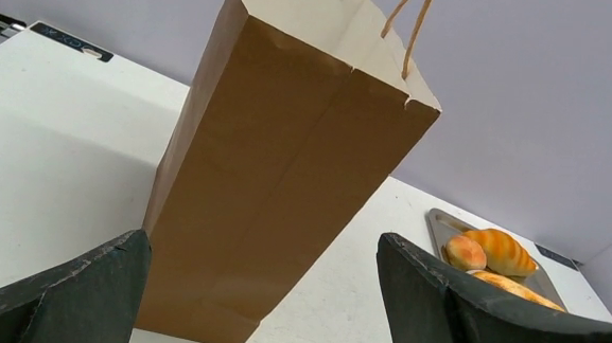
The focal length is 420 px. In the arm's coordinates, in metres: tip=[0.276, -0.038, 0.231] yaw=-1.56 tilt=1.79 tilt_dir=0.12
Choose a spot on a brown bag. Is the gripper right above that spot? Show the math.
Brown bag: at (301, 115)
Going straight down, the gripper lands: below the image
Offset right in the image ≈ 0.012 m
Offset up in the image ≈ 0.085 m
Image right, in the arm's axes = (cos(yaw), sin(yaw)) = (cos(-1.56), sin(-1.56)) = (0.011, -1.000)
Image up, in the arm's axes = (-sin(yaw), cos(yaw)) = (1.000, 0.011)
Move = offset right × image right + offset up × image up = 0.012 × (0.011, -1.000) + 0.085 × (1.000, 0.011) = (0.085, -0.011) m
New position = tip + move = (0.276, -0.038) + (0.085, -0.011) = (0.361, -0.049) m
Distance to move = √(0.085² + (-0.011)²) = 0.086 m
Lined up (within 0.02 m)? 0.086 ≥ 0.02, so no
